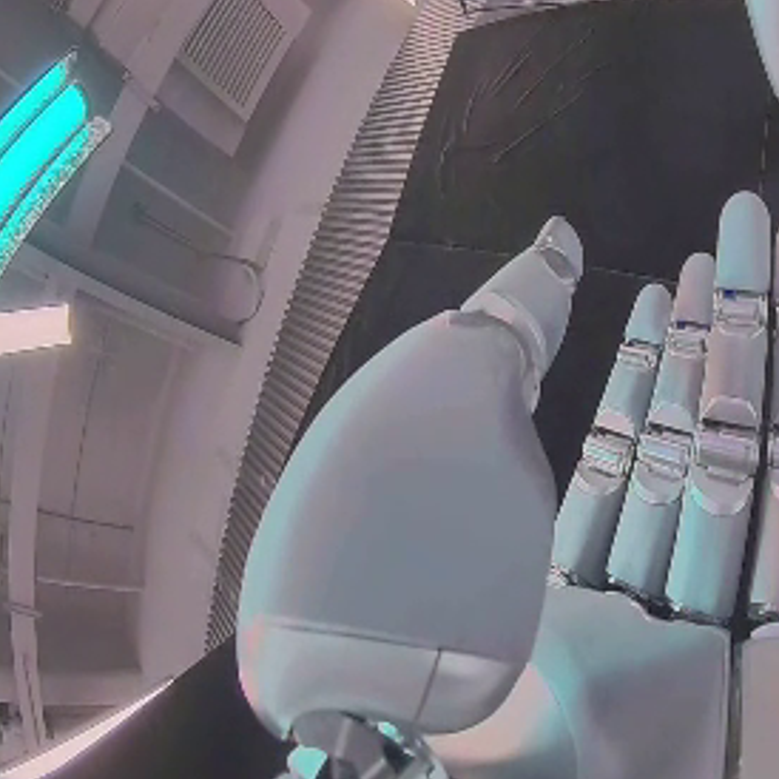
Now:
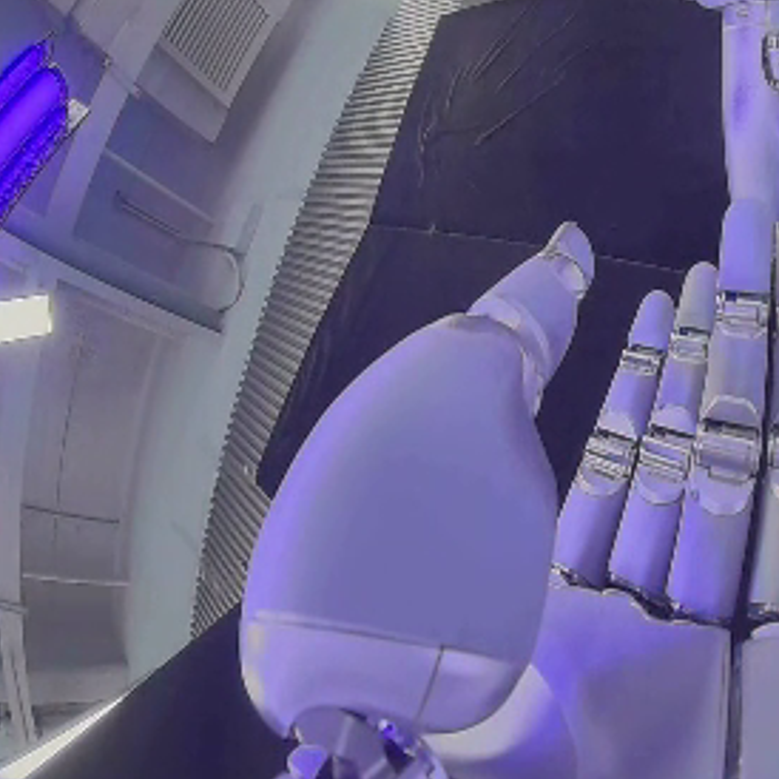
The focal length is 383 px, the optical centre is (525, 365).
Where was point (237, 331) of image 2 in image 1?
[255, 343]
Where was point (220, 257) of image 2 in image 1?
[239, 270]
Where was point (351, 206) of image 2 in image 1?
[369, 220]
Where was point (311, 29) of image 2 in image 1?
[328, 45]
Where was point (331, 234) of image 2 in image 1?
[348, 248]
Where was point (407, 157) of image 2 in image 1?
[426, 174]
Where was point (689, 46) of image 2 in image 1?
[702, 59]
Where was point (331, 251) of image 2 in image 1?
[349, 265]
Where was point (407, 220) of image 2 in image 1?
[427, 236]
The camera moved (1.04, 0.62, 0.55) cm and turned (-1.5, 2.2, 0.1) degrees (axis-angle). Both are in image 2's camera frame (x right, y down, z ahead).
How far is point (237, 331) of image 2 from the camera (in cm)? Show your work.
Same point in image 1: (255, 343)
Lens distortion: too large to triangulate
Depth by eye ~ 121.4 cm
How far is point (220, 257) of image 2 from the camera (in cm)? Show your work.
Same point in image 1: (239, 270)
Lens distortion: too large to triangulate
Depth by eye ~ 130.0 cm
